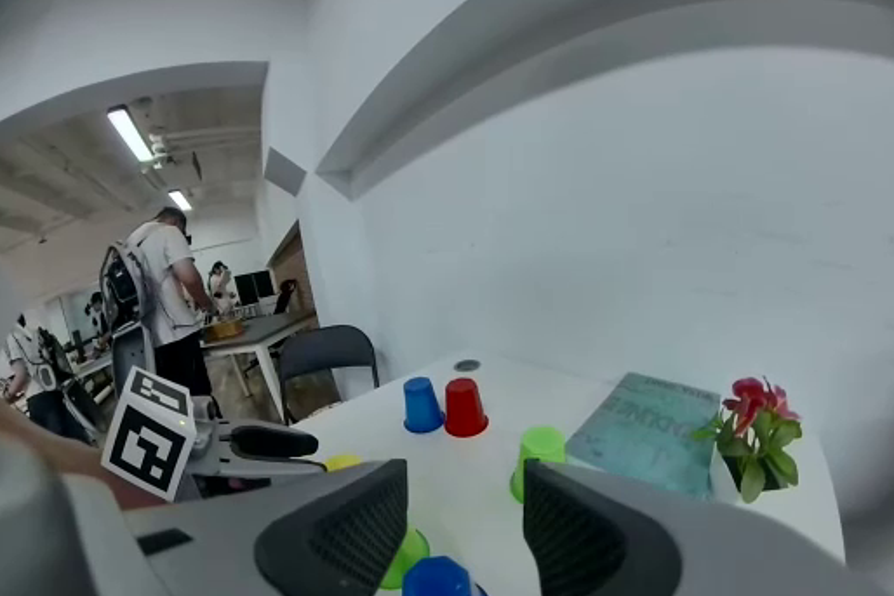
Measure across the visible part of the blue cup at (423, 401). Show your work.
Real span ≈ 9.0 cm
Edges: (423, 377), (423, 431)
Span in pixels = 431 − 377 = 54 px
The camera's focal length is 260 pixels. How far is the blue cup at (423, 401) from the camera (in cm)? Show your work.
Depth = focal length × real span / span in pixels = 260 × 9.0 / 54 = 43.3 cm
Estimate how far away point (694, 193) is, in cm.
28.6
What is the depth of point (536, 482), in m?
0.10
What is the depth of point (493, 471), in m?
0.33
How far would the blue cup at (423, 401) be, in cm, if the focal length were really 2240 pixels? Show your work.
Depth = focal length × real span / span in pixels = 2240 × 9.0 / 54 = 373.3 cm
